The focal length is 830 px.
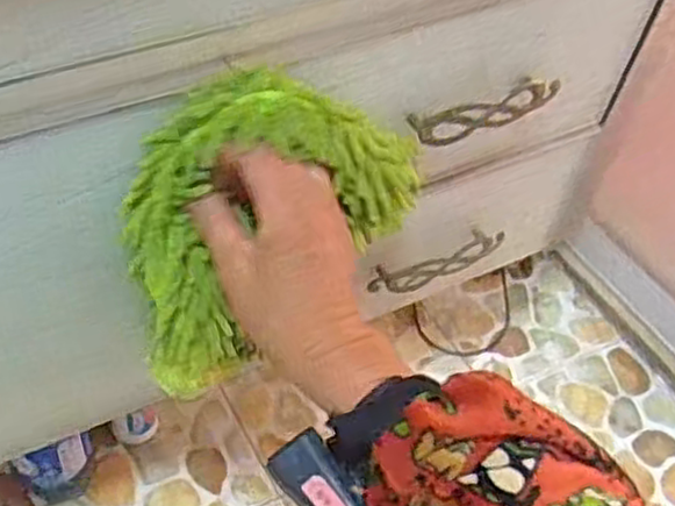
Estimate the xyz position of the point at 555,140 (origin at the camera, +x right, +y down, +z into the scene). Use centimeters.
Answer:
(17.3, -9.0, 69.0)

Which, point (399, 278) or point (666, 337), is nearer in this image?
point (399, 278)

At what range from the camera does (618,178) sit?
111.2cm

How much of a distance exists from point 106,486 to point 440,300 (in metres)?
0.51

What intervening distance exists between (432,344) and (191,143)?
0.71 meters

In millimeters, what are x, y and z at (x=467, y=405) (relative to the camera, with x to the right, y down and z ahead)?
(59, 69, 384)

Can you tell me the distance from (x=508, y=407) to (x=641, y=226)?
79.6 centimetres

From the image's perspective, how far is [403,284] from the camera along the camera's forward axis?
67.6cm

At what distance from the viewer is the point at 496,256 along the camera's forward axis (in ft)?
2.34

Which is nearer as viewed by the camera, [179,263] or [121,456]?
[179,263]

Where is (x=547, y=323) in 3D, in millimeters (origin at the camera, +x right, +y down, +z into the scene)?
(284, 98, 1169)

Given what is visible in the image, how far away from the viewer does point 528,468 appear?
0.39 m

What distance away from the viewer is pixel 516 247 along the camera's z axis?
28.35 inches

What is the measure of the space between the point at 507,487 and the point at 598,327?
2.698 feet

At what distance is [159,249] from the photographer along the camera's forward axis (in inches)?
18.71

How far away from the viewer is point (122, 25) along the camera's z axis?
583mm

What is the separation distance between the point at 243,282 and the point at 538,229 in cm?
36.1

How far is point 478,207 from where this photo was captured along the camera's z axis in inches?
27.38

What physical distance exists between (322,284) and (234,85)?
0.12 m

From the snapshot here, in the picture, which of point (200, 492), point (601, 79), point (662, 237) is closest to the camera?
point (601, 79)

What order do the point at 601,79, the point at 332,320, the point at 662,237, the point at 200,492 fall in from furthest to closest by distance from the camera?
the point at 662,237, the point at 200,492, the point at 601,79, the point at 332,320

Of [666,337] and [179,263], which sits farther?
[666,337]

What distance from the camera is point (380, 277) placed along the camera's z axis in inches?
26.39
